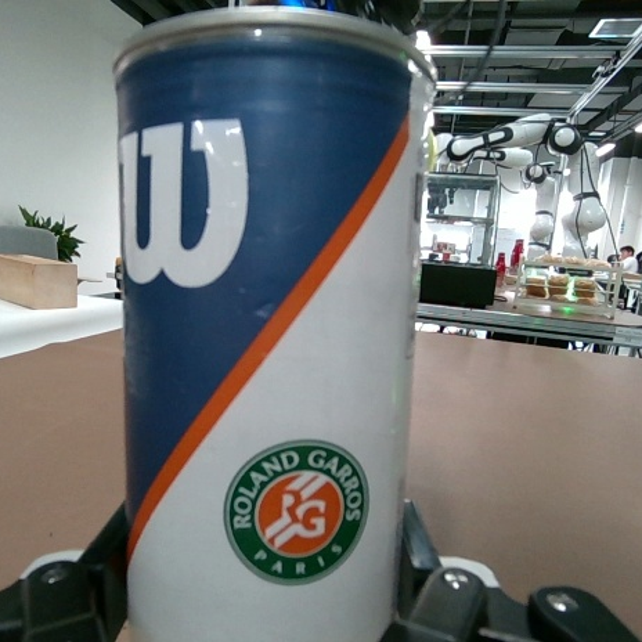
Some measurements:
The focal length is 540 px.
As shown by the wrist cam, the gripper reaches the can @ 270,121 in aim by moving up.
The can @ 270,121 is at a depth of 91 millimetres.
